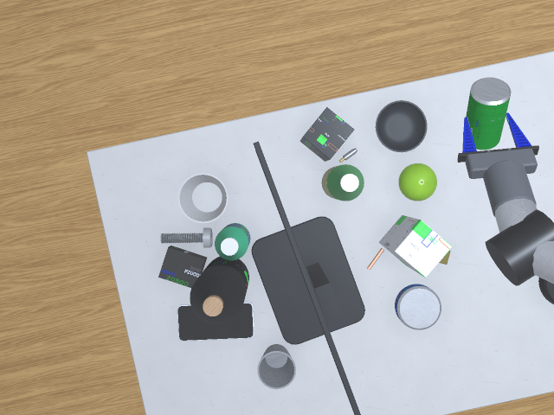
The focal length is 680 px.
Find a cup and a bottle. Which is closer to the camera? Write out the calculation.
Cup: pixel (276, 367), depth ≈ 134.1 cm
Bottle: pixel (220, 291), depth ≈ 105.9 cm
Compare the depths: 105.9 < 134.1
Closer to the camera: bottle
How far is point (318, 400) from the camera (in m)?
1.348
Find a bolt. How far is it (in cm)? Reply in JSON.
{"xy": [190, 238], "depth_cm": 130.8}
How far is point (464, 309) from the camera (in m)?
1.343
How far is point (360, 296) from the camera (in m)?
1.332
